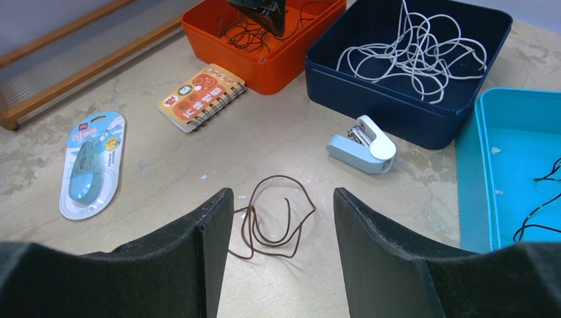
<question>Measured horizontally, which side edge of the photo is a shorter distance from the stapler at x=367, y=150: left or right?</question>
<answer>Right</answer>
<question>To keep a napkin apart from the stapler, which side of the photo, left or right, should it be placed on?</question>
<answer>Left</answer>
